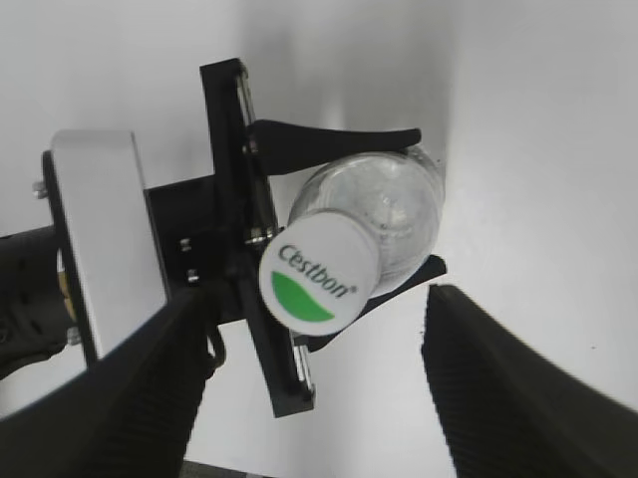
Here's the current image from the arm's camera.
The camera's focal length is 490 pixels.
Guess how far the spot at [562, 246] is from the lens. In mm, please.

That's 288 millimetres.

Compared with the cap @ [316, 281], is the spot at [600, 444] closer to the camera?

yes

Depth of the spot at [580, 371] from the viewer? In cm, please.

30.5 centimetres, roughly.

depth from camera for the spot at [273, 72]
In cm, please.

I'd estimate 30.2 centimetres.

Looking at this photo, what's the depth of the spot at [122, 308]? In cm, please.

Roughly 14.6 centimetres from the viewpoint.

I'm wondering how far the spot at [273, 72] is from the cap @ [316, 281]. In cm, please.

They're about 20.2 centimetres apart.

